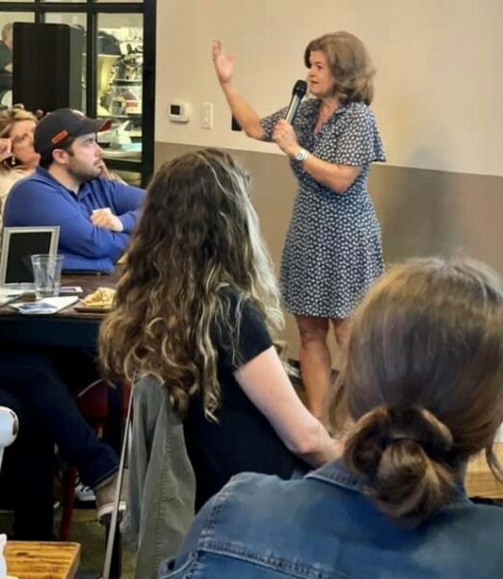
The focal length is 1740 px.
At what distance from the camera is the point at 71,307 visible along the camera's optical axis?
4619mm

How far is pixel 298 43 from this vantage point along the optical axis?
25.8 ft

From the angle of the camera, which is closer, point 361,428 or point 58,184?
point 361,428

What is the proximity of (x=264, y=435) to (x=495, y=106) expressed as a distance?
3.35 metres

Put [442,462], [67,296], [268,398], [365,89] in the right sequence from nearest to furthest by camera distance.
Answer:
[442,462], [268,398], [67,296], [365,89]

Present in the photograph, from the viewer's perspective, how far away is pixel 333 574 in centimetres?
172

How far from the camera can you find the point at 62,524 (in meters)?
4.89

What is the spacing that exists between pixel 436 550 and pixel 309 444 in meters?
1.73

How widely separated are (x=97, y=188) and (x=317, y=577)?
4145 mm

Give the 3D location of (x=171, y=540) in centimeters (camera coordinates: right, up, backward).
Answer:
(-15, -47, -328)

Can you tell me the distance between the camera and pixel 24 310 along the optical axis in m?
4.54

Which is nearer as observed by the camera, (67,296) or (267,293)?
(267,293)

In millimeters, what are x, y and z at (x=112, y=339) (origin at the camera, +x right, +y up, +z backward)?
(-276, -98, -3446)

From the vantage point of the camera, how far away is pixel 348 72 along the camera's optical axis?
622 centimetres

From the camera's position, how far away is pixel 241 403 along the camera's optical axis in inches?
133

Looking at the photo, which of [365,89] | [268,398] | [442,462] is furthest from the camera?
[365,89]

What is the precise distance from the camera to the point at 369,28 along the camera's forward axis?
7289 millimetres

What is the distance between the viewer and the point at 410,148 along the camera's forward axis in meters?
7.12

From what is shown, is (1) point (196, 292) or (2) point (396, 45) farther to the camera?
(2) point (396, 45)

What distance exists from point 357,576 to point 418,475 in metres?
0.12

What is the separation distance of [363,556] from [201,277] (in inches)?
67.2

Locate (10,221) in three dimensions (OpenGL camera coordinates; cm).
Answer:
(-74, 21, -530)

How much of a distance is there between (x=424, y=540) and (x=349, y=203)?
182 inches
